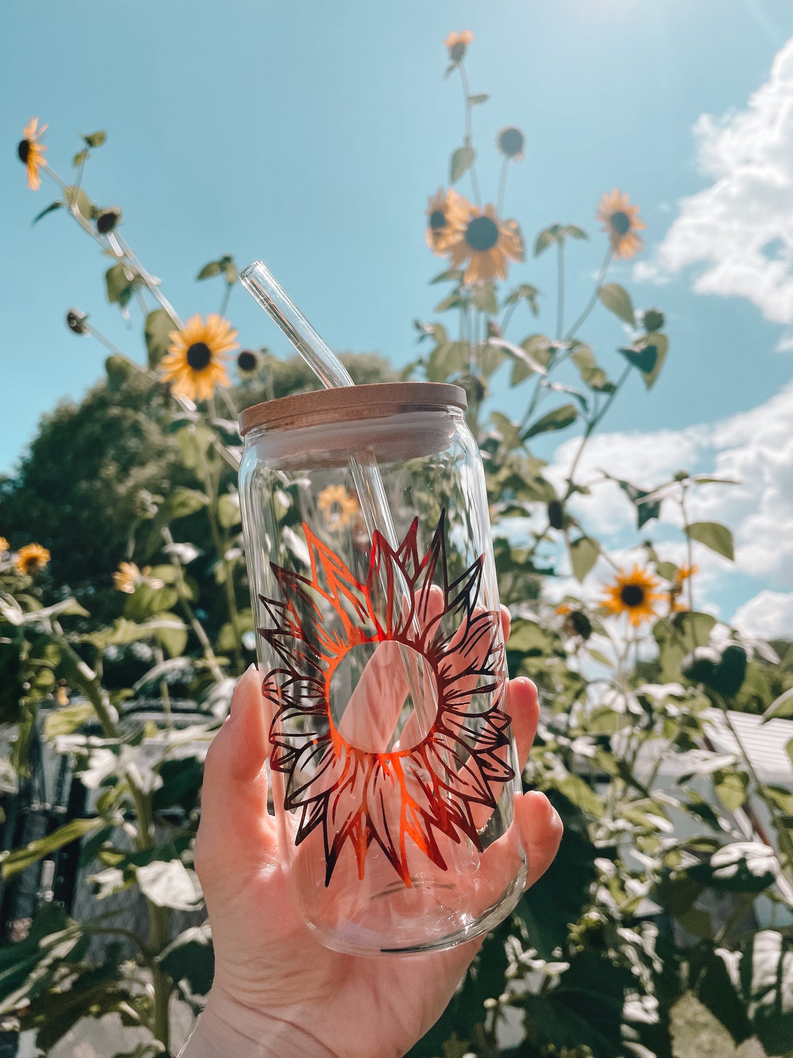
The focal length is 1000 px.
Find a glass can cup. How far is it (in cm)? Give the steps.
Location: (384, 666)
Edge pixels: (350, 386), (414, 949)
Span in pixels = √((414 - 350)² + (949 - 386)²) = 567 px
Actual span ≈ 16.1 cm
Depth = focal length · actual span / span in pixels = 1000 · 16.1 / 567 = 28.4 cm
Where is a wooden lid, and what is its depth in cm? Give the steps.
Location: (351, 403)
Edge pixels: (239, 418), (463, 391)
Span in pixels = √((463 - 239)² + (418 - 391)²) = 226 px
Actual span ≈ 6.0 cm
Depth = focal length · actual span / span in pixels = 1000 · 6.0 / 226 = 26.5 cm
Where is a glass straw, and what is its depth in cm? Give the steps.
Location: (358, 468)
Edge pixels: (262, 261), (433, 718)
Span in pixels = √((433 - 262)² + (718 - 261)²) = 488 px
Actual span ≈ 14.3 cm
Depth = focal length · actual span / span in pixels = 1000 · 14.3 / 488 = 29.3 cm
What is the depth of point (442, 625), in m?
0.28
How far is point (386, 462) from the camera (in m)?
0.28
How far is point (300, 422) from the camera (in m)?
0.27
